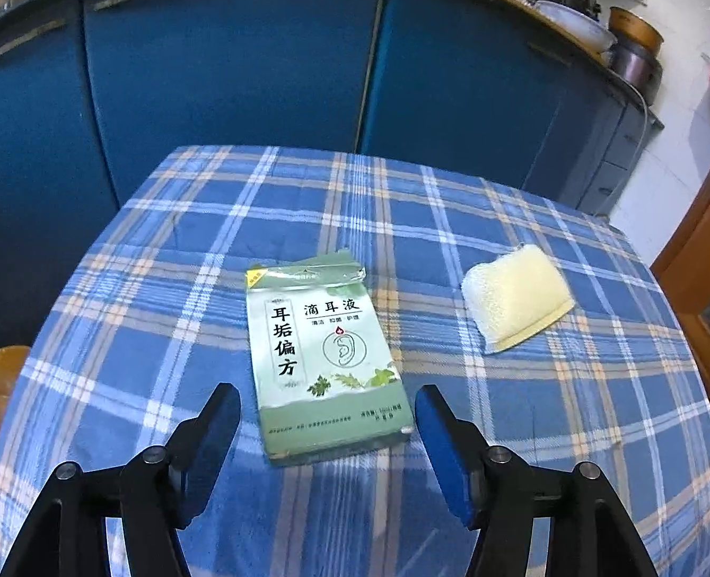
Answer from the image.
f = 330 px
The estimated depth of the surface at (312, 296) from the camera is 14.4cm.
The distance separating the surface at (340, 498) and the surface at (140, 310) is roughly 14.1cm.
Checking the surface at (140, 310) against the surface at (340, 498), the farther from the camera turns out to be the surface at (140, 310).
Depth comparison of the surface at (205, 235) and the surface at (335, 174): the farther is the surface at (335, 174).
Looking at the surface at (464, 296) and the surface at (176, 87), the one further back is the surface at (176, 87).
